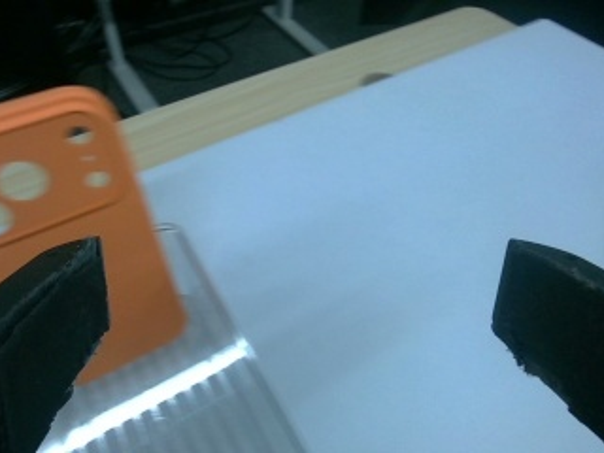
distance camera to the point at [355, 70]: 0.481 meters
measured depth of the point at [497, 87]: 0.438 meters
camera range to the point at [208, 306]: 0.264 meters
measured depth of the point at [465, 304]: 0.285 meters
